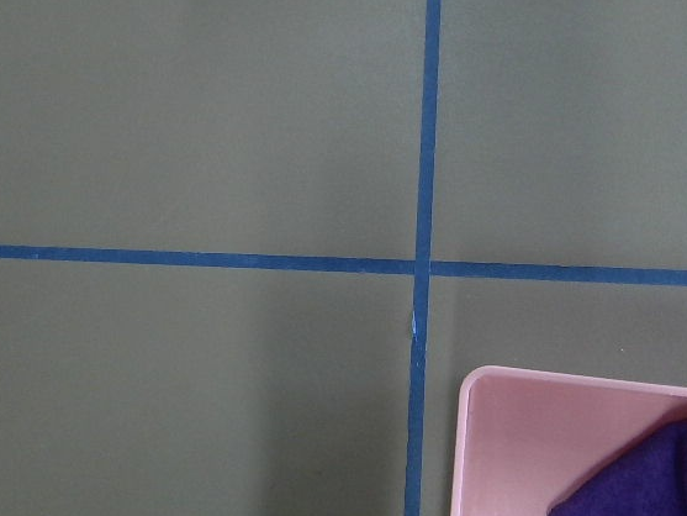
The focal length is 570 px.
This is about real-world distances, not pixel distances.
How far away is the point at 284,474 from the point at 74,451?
0.154 meters

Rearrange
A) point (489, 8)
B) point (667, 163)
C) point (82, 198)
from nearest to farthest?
point (667, 163)
point (489, 8)
point (82, 198)

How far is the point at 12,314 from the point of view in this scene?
0.429m

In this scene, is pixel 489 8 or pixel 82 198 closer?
pixel 489 8

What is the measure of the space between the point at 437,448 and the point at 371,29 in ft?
0.963

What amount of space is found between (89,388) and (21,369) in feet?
0.186

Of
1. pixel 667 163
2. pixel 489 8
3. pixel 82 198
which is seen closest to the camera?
pixel 667 163

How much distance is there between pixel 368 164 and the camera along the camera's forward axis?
1.305 feet

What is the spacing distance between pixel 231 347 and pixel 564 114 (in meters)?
0.277

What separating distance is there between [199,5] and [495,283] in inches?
11.91

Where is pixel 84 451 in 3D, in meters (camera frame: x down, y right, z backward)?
(0.137, -0.183, -0.407)

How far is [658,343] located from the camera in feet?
1.167

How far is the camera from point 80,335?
0.417 m

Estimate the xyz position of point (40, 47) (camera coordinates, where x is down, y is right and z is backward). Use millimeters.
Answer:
(-167, -241, -452)

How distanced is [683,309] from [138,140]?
39.3 centimetres

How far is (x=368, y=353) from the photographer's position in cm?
38.3

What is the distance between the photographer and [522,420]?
0.360 metres

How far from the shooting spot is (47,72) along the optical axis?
448 millimetres

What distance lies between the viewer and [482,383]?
1.201ft

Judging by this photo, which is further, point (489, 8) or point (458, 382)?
point (489, 8)

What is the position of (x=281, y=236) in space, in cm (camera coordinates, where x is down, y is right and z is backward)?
(-1.5, -4.3, -40.2)

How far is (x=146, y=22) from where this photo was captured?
1.442 ft

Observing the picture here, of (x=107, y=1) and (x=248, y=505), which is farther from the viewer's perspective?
(x=107, y=1)
